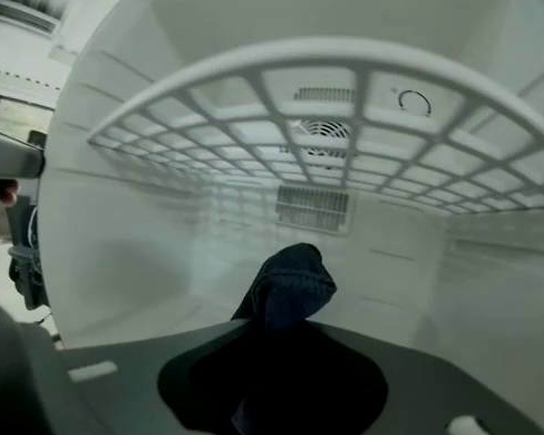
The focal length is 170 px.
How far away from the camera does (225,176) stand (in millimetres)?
251

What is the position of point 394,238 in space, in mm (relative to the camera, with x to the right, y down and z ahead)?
(143, 21, 170)

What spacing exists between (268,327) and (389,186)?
5.88 inches

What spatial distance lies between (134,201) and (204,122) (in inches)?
5.68

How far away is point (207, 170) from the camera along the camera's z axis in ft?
0.708

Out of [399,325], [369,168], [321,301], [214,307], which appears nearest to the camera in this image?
[321,301]

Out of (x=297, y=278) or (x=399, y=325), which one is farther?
(x=399, y=325)

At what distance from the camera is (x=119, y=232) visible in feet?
0.483

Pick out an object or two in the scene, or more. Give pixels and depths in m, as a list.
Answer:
- dark blue cloth (285, 291): 0.091 m
- fridge floor (130, 318): 0.149 m

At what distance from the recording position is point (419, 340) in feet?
0.451

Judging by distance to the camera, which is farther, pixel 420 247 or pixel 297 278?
pixel 420 247

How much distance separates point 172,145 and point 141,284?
0.550ft

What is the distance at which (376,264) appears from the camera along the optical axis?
0.575ft

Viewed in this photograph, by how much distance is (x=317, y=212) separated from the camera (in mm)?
206

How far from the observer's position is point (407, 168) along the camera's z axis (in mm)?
87

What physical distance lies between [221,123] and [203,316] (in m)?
0.241

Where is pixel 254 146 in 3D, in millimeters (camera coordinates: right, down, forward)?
(-12, -51, 118)

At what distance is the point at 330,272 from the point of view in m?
0.194
